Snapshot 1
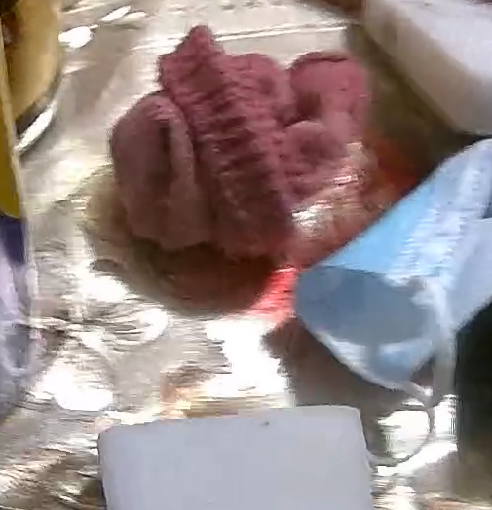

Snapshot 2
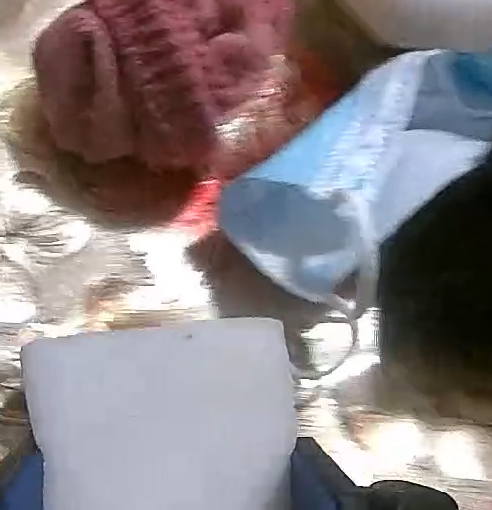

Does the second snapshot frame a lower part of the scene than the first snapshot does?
Yes
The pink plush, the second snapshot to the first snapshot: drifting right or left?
Right
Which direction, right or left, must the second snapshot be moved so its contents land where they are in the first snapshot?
Right
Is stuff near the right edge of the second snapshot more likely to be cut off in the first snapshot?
Yes
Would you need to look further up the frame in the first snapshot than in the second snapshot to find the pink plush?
No
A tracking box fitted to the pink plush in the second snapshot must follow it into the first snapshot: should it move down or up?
Down
